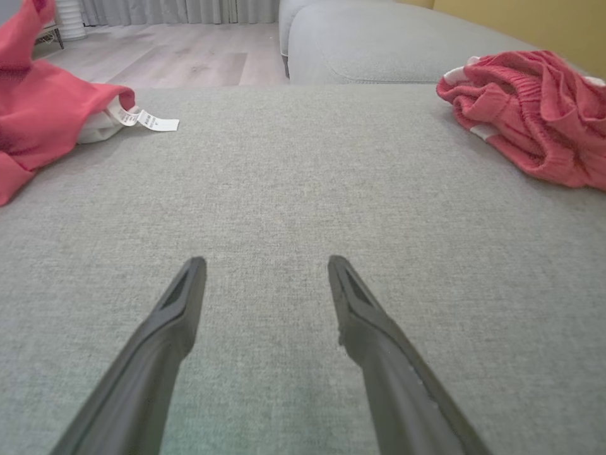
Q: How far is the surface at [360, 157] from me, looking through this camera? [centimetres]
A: 23.0 centimetres
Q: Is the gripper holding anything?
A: No, there is nothing between its fingers.
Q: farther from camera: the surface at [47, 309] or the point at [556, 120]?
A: the point at [556, 120]
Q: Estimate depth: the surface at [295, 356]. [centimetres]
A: 12.6 centimetres
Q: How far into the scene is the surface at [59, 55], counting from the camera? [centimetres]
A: 202.2 centimetres
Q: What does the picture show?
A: Two dark gripper fingers reach over a grey fabric surface with a crumpled pinkish-red cloth item on either side, and a wood-look floor and grey upholstery behind.
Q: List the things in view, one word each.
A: Gripper, clothes, tag, upholstery, floor, curtain
